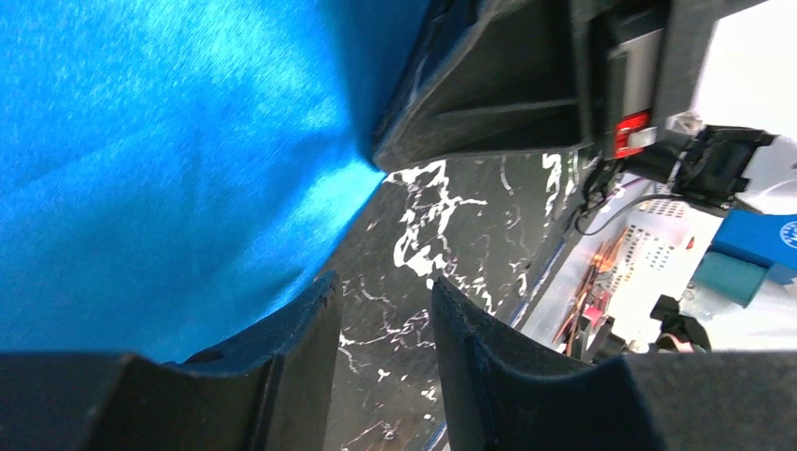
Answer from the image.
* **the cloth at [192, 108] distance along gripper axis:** 0.6 inches.
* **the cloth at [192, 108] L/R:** Left.
